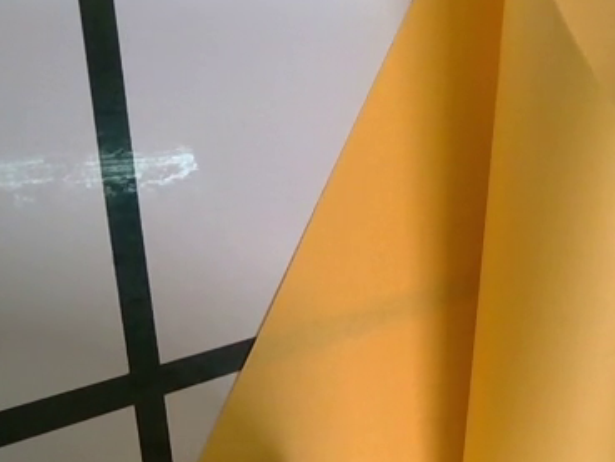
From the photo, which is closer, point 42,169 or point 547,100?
point 42,169

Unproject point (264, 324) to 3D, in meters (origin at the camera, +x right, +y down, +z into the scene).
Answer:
(-0.006, 0.013, 0.088)

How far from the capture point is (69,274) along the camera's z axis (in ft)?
0.233

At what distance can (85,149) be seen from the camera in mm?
71

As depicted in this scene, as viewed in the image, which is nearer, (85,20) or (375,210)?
(85,20)

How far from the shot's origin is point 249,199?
0.279 feet

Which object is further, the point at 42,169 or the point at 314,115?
the point at 314,115

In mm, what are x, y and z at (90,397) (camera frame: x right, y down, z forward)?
(-25, 19, 73)

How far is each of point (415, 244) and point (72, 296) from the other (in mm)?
55

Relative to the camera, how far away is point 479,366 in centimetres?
10.5

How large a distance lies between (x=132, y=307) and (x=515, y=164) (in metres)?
0.056

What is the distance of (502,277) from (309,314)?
0.096 feet

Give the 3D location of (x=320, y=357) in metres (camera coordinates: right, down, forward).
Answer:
(0.002, 0.018, 0.094)

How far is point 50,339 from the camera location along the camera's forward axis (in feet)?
0.230

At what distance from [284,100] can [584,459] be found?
69mm

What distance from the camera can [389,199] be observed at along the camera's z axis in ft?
0.329

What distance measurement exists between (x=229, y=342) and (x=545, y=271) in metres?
0.045

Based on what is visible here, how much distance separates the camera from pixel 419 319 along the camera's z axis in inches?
4.21

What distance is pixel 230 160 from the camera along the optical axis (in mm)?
83

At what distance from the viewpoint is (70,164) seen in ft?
0.231
